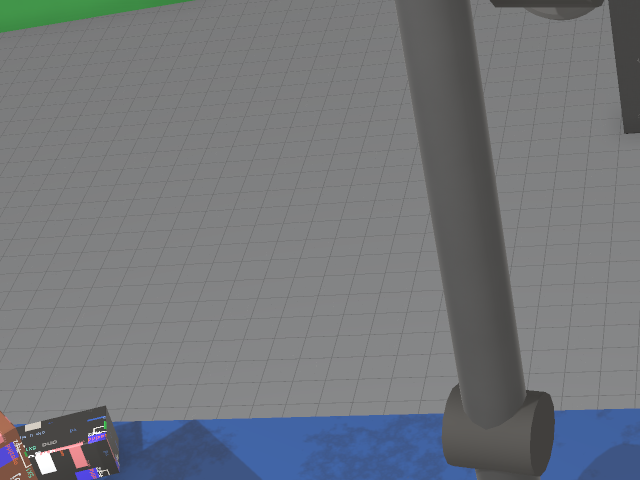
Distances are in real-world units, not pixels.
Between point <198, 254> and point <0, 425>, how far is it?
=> 6.6 feet.
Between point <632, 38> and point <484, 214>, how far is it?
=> 6.5 feet.
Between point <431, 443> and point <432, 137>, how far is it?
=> 1.3 feet.
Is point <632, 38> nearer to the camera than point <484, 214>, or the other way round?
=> Point <484, 214>.
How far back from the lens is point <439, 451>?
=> 4.4 feet.
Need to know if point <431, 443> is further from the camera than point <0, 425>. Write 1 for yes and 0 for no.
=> 1
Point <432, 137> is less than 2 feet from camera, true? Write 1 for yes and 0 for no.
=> 0
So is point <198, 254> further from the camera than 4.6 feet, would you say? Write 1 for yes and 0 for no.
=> 1
